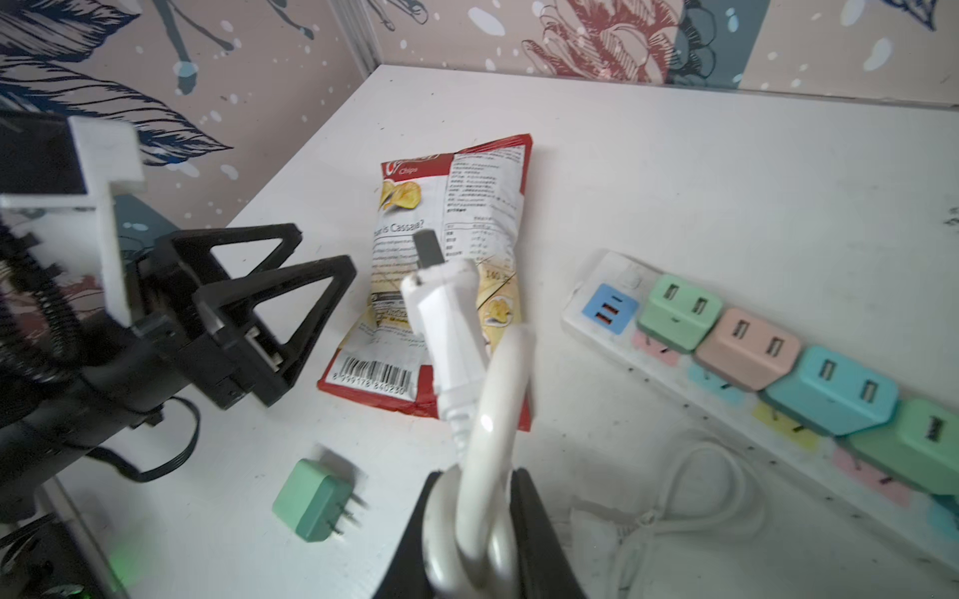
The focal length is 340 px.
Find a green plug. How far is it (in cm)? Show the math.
Pixel: (314, 493)
Edges: (283, 485), (338, 518)
Apparent span = sqrt((338 - 283)^2 + (518 - 485)^2) = 64 px
True span ≈ 5.0 cm
Distance from the camera = focal length * true span / apparent span = 340 * 5.0 / 64 = 26.6 cm
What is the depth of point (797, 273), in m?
0.287
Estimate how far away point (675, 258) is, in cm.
31.8
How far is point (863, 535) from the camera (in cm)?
20.3
